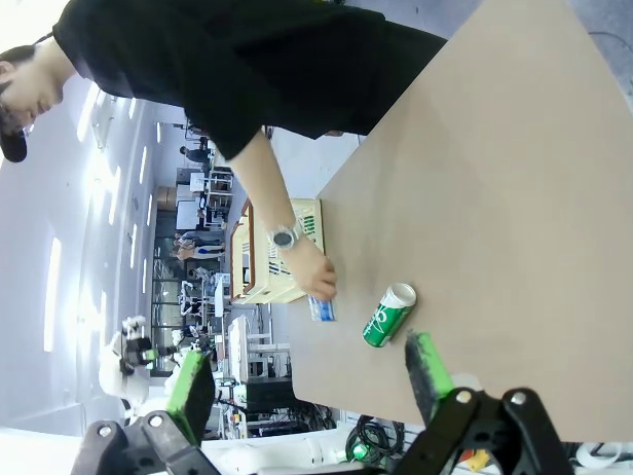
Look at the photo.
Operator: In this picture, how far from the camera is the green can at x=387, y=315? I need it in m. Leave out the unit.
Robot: 0.61
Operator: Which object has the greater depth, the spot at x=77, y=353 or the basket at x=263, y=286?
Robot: spot at x=77, y=353
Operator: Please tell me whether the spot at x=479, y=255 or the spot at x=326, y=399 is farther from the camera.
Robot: spot at x=326, y=399
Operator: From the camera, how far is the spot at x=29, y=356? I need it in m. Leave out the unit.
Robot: 2.39
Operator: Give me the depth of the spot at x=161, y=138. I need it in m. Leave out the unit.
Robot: 5.13
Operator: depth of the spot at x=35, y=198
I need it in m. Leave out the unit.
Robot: 2.64
